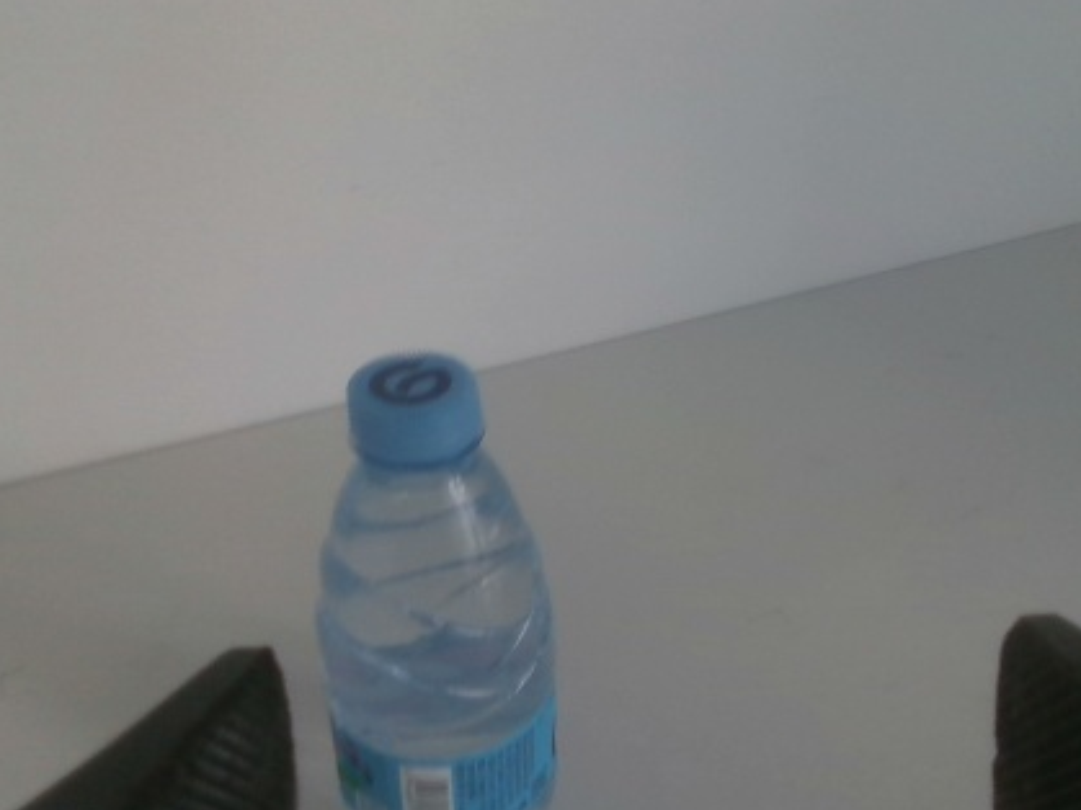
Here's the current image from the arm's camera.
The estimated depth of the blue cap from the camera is 280 millimeters.
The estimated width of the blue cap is 31 millimeters.
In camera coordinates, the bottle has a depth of 295 millimeters.
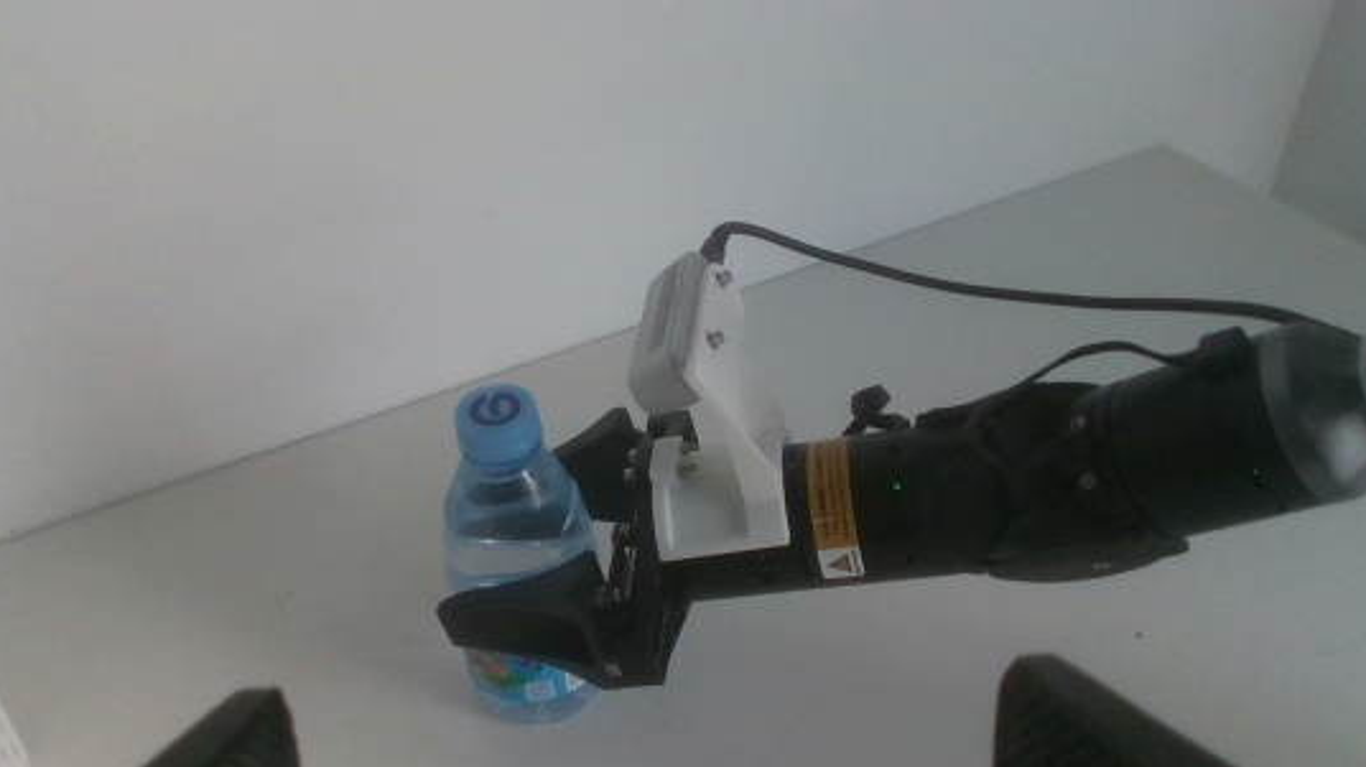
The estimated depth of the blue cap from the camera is 432 millimeters.
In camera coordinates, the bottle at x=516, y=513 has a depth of 441 millimeters.
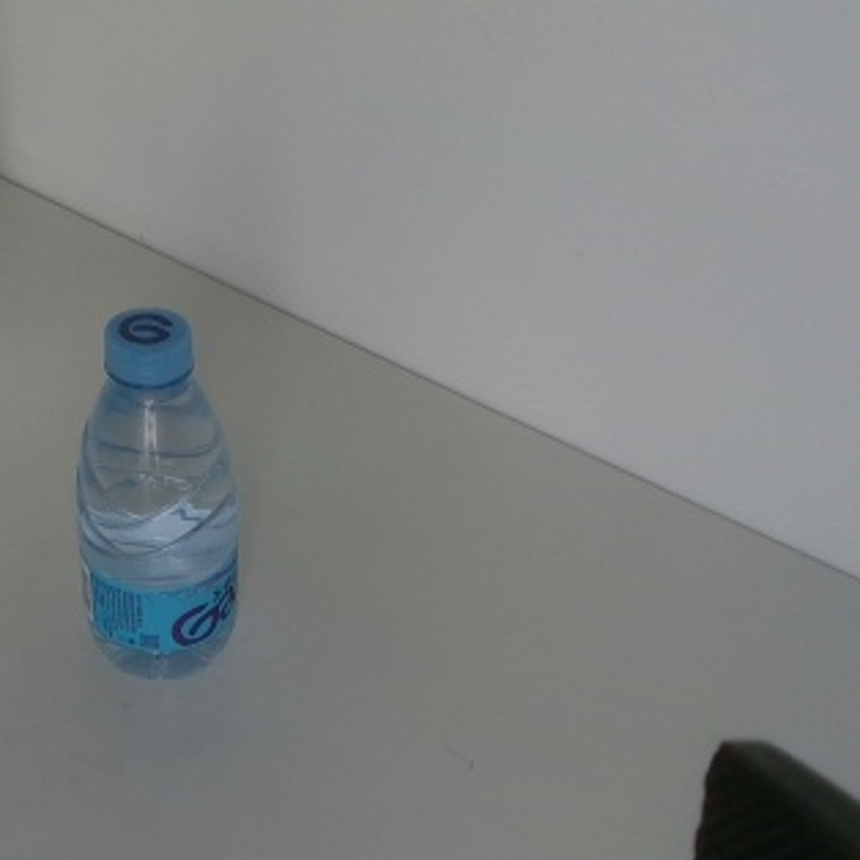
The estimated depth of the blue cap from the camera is 452 millimeters.
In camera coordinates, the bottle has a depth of 469 millimeters.
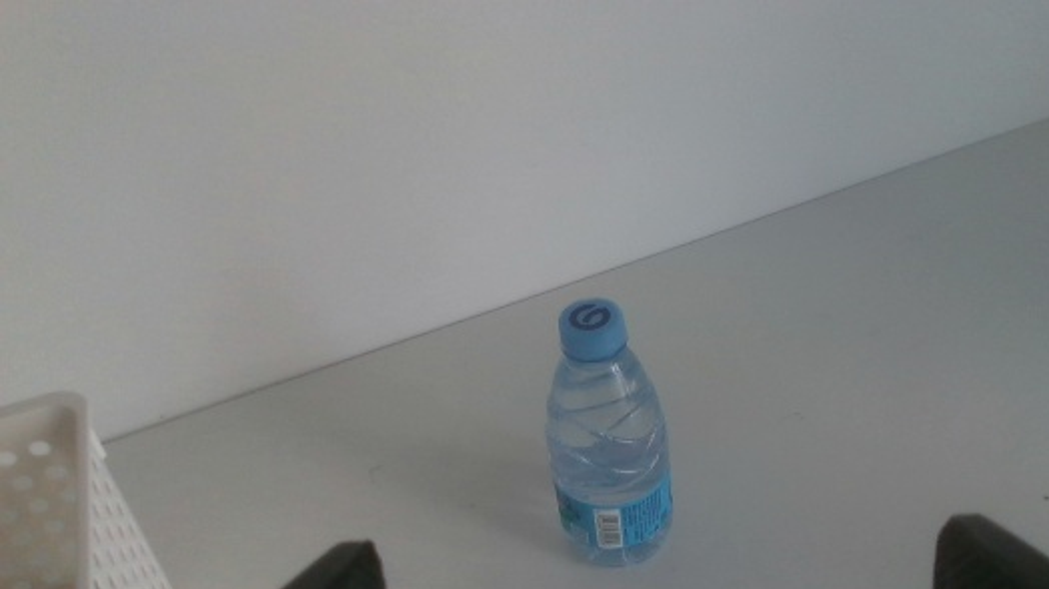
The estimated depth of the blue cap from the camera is 422 millimeters.
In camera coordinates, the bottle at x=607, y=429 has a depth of 447 millimeters.
